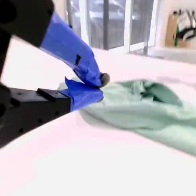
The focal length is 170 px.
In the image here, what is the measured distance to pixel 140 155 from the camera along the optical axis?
0.178m

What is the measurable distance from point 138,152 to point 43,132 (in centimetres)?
12.0

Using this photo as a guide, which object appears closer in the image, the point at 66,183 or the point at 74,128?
the point at 66,183

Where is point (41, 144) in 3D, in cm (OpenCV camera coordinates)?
(-6.3, 5.7, 21.2)

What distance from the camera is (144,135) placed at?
20.0cm

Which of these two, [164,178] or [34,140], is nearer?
[164,178]

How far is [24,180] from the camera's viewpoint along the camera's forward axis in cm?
17.2

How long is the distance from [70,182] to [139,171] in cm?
6.2

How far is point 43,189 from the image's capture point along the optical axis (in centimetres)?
16.0

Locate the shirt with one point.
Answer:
(163, 110)

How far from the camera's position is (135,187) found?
14.9cm

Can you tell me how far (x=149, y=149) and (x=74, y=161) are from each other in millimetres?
78

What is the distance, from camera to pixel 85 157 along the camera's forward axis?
0.185 metres

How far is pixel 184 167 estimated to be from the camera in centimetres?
15.8

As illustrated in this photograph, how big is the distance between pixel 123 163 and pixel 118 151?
0.017 metres

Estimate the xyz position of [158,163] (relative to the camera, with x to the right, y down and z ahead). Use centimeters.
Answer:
(5.8, 6.9, 16.6)

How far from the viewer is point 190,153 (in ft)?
0.560
